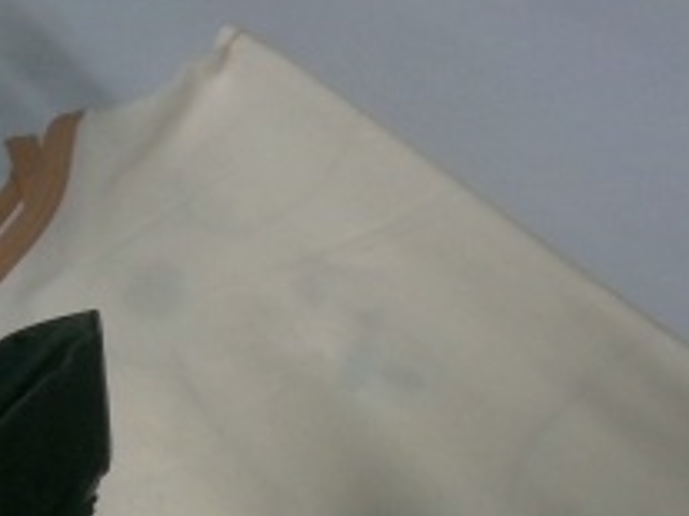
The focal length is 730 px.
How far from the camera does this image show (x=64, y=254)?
24.8cm

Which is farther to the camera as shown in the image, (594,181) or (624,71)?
(624,71)

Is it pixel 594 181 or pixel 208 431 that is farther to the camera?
pixel 594 181

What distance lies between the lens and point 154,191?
26.1cm

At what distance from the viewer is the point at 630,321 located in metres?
0.202

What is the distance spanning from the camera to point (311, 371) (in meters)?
0.206

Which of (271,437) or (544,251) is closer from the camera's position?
(271,437)

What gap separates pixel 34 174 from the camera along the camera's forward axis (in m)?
0.277

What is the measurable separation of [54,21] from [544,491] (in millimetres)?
301

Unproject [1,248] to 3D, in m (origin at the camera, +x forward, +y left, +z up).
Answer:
(0.254, 0.121, 0.003)

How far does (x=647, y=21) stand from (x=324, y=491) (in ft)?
0.704

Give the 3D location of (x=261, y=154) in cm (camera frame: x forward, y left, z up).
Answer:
(26.5, 3.0, 3.7)

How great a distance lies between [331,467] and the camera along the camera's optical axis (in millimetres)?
187

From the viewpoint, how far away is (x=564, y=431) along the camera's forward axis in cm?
18.5

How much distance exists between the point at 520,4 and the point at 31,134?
203 millimetres

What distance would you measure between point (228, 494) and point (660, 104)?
19.2 centimetres

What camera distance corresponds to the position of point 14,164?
11.14 inches

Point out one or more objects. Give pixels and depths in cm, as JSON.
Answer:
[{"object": "cloth", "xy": [411, 464], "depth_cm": 18.4}]
